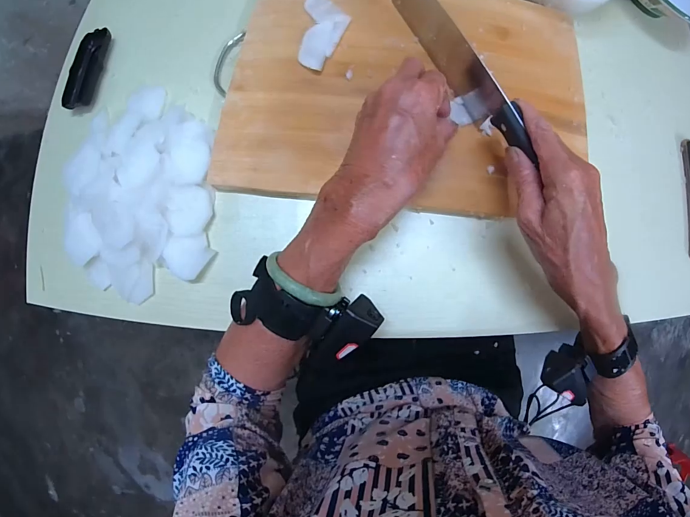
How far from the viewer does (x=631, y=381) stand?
0.269 metres

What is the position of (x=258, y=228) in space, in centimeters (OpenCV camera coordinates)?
(-8.2, -2.7, 34.7)

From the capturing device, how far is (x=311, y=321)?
29.3 cm

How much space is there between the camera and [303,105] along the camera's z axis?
330 millimetres

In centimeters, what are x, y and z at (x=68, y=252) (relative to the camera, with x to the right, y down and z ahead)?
(-31.2, -0.2, 33.4)

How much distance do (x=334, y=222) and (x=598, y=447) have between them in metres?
0.342

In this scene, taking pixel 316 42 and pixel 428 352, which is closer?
pixel 316 42

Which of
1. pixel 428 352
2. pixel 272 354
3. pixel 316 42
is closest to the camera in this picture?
pixel 272 354

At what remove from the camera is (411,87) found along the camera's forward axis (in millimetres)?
244

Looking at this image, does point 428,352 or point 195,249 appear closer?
point 195,249

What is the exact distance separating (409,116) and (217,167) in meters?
0.190

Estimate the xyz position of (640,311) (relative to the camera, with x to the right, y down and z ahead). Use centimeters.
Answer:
(33.7, 6.8, 33.1)

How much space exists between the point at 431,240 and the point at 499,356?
29.9cm

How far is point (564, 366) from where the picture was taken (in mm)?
272

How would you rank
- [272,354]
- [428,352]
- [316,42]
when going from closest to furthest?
[272,354] < [316,42] < [428,352]

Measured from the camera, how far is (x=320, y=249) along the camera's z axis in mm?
260

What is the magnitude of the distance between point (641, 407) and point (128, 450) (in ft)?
4.605

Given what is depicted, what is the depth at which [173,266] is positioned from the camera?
330mm

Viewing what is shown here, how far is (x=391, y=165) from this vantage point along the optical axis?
245 mm

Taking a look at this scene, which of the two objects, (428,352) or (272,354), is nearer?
(272,354)

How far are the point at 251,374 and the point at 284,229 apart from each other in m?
0.135

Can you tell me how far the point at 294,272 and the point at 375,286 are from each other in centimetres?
9.8

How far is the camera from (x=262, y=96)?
13.00 inches
